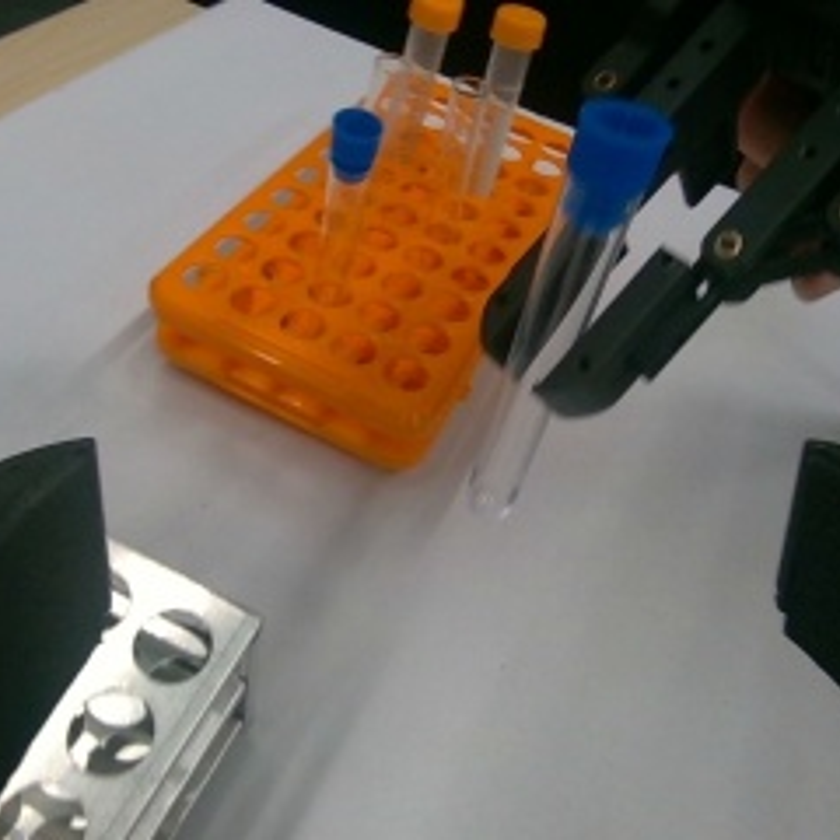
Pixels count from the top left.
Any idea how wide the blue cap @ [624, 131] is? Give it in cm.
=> 1.4cm
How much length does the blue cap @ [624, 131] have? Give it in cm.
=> 2.3cm
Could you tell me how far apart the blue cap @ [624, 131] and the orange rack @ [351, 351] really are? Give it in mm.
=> 172mm
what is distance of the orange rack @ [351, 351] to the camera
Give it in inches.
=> 11.7in
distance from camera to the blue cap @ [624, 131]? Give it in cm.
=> 13.4cm
